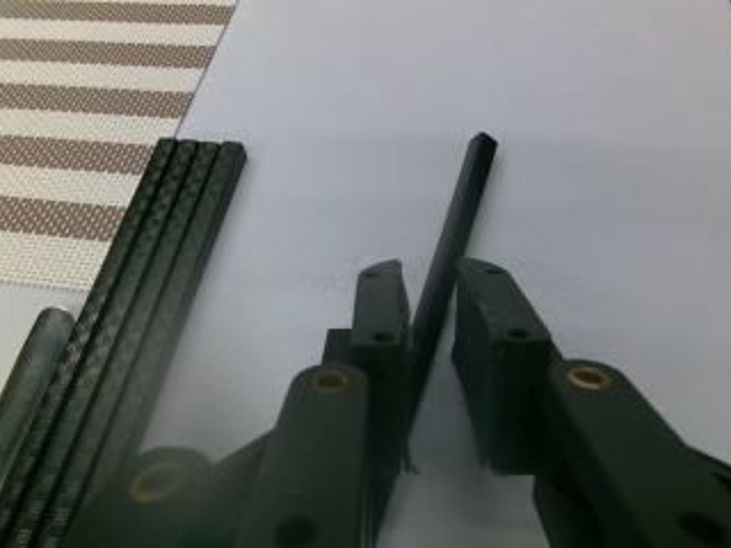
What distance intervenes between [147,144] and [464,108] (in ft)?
0.314

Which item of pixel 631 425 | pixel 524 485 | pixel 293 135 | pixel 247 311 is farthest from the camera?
pixel 293 135

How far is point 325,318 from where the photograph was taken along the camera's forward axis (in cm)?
11.9

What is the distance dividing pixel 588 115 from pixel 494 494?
0.108 metres

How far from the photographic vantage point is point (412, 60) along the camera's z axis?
0.160 m

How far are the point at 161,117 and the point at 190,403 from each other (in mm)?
93

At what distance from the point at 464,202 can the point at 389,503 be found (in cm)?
7.4

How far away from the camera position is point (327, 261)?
12.6cm

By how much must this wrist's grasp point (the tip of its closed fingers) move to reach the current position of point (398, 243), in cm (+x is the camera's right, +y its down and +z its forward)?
(-0.5, -1.4, 1.5)

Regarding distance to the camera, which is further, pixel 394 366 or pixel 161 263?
pixel 161 263

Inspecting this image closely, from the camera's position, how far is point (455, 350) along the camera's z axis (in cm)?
9.4

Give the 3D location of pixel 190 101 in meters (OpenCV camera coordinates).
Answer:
(-0.055, -0.055, 0.159)

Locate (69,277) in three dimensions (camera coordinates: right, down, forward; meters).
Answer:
(-0.076, 0.001, 0.131)

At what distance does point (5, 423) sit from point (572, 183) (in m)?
0.147

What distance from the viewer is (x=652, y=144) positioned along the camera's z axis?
135 millimetres

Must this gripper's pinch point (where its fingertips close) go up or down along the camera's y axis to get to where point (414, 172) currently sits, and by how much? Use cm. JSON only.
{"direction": "up", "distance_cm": 3.4}

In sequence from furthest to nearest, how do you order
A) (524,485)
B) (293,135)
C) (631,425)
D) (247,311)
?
1. (293,135)
2. (247,311)
3. (524,485)
4. (631,425)

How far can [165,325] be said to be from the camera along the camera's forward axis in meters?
0.116

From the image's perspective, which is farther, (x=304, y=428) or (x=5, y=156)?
(x=5, y=156)

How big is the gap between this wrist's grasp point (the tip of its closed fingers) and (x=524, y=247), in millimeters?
31

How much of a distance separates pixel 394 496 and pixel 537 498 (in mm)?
34

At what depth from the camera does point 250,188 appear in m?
0.140

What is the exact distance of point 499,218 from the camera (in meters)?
0.128

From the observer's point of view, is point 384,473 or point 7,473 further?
point 7,473

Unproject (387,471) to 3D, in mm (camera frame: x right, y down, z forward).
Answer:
(3, 30, 76)

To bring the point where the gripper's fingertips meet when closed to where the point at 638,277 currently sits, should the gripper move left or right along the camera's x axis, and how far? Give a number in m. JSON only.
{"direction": "right", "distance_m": 0.052}

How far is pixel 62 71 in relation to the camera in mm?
171
